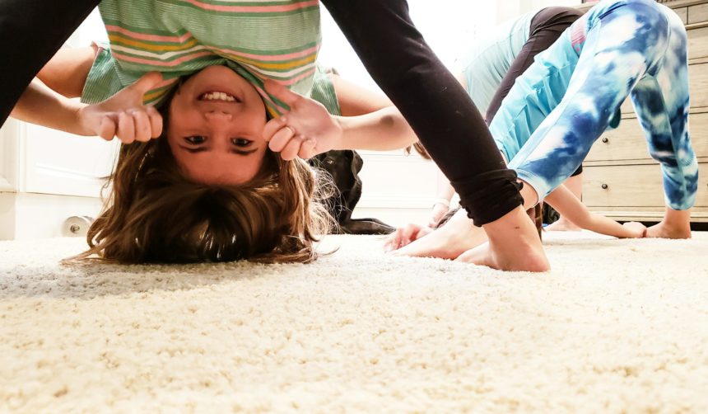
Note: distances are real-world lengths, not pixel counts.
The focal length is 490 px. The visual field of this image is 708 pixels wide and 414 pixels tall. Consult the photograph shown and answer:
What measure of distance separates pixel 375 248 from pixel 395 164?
6.56 ft

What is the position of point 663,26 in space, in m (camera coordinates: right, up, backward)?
(0.60, 0.35, -0.95)

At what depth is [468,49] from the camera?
62.8 inches

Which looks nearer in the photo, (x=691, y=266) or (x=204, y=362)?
(x=204, y=362)

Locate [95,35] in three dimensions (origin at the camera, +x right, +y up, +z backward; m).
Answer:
(-0.98, 0.65, -1.85)

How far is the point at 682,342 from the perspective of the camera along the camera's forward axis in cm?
36

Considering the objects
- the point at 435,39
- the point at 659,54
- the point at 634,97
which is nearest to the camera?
the point at 659,54

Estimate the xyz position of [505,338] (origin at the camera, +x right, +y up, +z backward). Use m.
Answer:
(0.12, -0.10, -0.37)

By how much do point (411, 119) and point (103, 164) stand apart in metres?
1.61

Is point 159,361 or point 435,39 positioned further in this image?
point 435,39

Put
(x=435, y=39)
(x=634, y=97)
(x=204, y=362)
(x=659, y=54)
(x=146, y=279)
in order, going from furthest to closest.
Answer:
(x=435, y=39), (x=634, y=97), (x=659, y=54), (x=146, y=279), (x=204, y=362)

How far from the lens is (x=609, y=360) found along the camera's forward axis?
319 millimetres

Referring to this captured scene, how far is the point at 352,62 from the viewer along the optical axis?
3.00m

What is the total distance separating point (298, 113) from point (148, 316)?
0.40 m

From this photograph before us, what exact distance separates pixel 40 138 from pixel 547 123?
4.61 feet

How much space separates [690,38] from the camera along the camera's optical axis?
2.29m

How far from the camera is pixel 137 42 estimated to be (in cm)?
71

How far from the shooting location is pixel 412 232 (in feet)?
3.71

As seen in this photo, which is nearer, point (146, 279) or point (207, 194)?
point (146, 279)

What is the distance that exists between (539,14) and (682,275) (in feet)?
3.18

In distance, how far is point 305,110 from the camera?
74cm

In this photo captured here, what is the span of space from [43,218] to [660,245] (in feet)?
5.70

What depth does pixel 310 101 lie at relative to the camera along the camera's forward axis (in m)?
0.75
